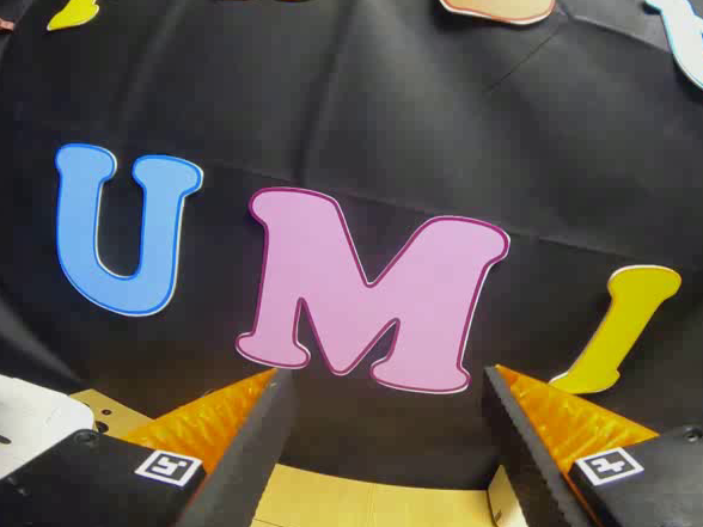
For point (662,44) versus point (92,36), the deeper object is point (92,36).
The distance between the lens and point (593,143) is 0.469 m.
The distance of point (662,44) from point (398,0) is about 0.528 m.
From the viewpoint of this photo, point (398,0) is 0.498 m away.
Along the camera's viewing axis, point (294,98) is 0.512 m out.
Relative to the camera, point (326,344) sits at a depth of 0.559 m.
The Euclidean distance from point (294,98) to point (593,143) measures 0.466 m.
The 3D distance between point (436,308) and point (92,36) comes to 0.881 m.
